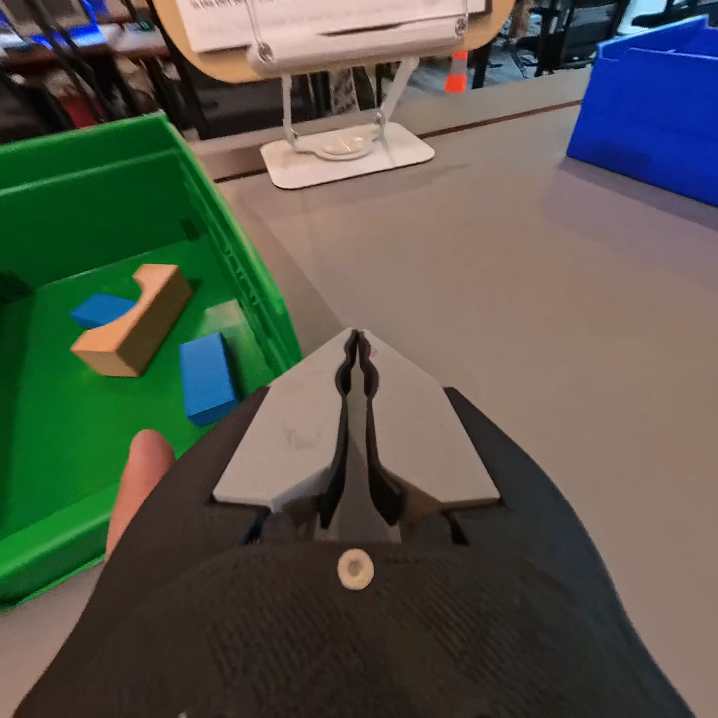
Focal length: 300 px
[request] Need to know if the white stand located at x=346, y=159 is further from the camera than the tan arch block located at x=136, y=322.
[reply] yes
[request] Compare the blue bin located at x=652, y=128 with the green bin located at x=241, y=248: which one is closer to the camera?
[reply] green bin
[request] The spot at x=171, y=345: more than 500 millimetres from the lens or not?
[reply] no
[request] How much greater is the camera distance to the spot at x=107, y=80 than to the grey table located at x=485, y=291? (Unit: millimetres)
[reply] 1575
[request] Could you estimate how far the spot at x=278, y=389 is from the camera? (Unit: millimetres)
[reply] 94
